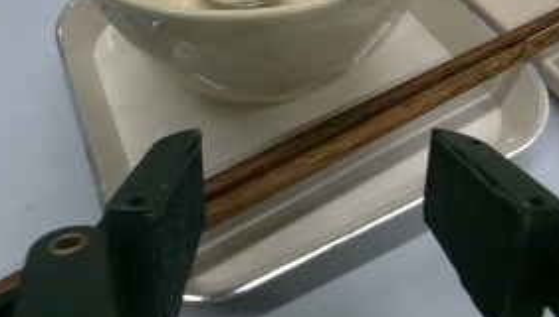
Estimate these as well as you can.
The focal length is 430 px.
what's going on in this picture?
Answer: a dark two-fingered gripper is positioned over a tray that has a bowl and a pair of wooden chopsticks on it.
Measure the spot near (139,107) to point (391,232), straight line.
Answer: 103 millimetres
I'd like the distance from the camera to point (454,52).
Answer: 172 millimetres
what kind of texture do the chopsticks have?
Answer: streaky wood grain
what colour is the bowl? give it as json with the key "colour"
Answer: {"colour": "cream"}
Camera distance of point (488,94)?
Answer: 163 millimetres
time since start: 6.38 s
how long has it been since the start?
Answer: it's been 6.38 s since the start.
